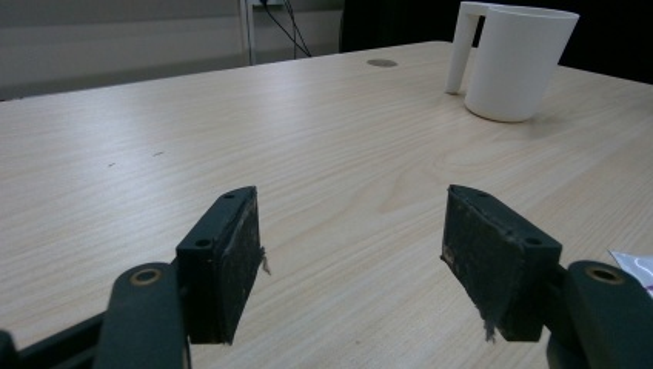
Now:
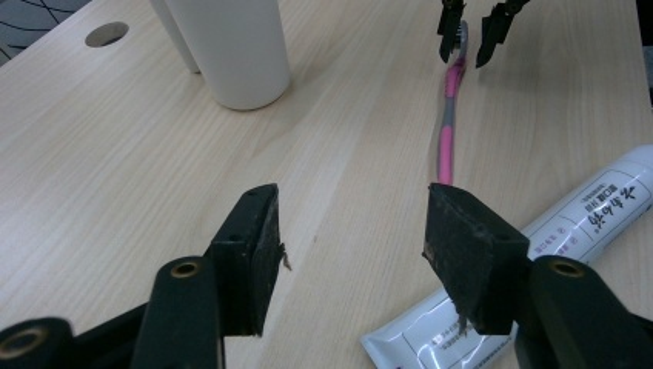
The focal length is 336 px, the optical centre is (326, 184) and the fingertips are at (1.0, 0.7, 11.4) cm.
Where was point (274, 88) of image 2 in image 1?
[521, 113]
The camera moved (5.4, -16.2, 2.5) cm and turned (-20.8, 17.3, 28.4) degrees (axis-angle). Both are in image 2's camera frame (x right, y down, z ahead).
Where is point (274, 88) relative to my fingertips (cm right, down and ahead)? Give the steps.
Match in image 1: (521, 113)
Lens distortion: small
Corrected for the turn = (521, 113) rotated by (20.8, -17.3, -28.4) degrees = (339, -84)
Disparity in y = -84 - 88 = -172 px
Pixels from centre = -84 - 184 = -268 px
Depth = (focal length × move down - pixels from centre × move ahead) / disparity = (336 × (-16.2) - (-268) × 2.5) / (-172) = (-5443.2 - (-670)) / (-172) = -4773.2 / (-172) = 27.8 cm
Right of the camera = (x - centre x) × depth / focal length = (274 - 326) × 27.8 / 336 = -4.3 cm
Down from the camera = (y - centre y) × depth / focal length = (88 - 184) × 27.8 / 336 = -7.9 cm
Offset = (right, down, depth) - fingertips = (-4.3, -7.9, 27.8) - (1.0, 0.7, 11.4) = (-5.3, -8.6, 16.4) cm
Between the fingers? no
